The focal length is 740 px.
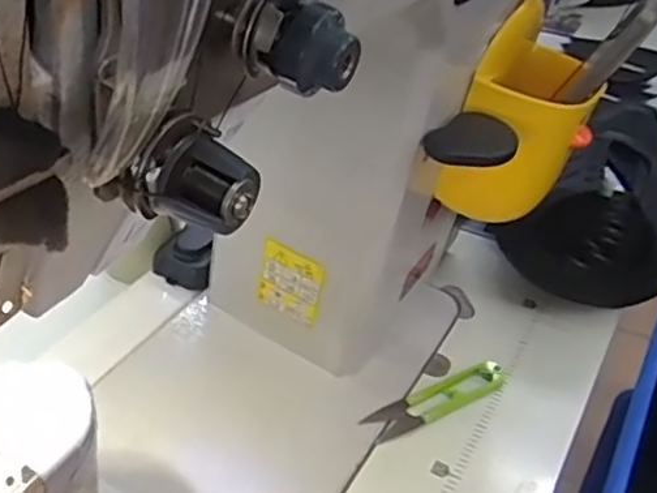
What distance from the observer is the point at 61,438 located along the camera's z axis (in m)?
0.27

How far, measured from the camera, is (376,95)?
425mm

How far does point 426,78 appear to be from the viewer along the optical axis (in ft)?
1.47

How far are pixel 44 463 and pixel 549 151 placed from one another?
35.5cm

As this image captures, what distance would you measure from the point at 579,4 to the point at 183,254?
961 mm

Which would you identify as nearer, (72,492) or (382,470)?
(72,492)

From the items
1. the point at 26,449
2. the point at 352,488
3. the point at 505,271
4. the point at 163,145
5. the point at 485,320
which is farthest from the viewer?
the point at 505,271

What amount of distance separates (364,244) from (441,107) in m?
0.13

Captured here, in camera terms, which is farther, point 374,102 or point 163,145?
point 374,102

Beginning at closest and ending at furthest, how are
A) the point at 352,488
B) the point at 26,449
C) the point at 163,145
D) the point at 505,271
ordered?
the point at 163,145 → the point at 26,449 → the point at 352,488 → the point at 505,271

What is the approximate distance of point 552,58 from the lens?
0.51 metres

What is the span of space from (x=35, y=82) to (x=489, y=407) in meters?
0.44

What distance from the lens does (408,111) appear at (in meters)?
0.44

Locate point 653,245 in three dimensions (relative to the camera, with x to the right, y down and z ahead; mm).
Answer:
(250, -1, 582)

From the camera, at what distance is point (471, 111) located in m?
0.45

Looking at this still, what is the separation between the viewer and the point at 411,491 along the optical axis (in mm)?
478

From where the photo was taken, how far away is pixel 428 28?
0.36 m

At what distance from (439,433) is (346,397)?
0.07 metres

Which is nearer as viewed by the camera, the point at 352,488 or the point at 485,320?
the point at 352,488

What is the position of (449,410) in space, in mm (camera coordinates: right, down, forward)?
(85, 116, 529)

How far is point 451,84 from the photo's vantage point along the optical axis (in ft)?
1.50

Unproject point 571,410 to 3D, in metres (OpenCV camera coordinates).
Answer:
(0.173, 0.116, 0.535)

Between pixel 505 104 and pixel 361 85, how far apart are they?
0.09m
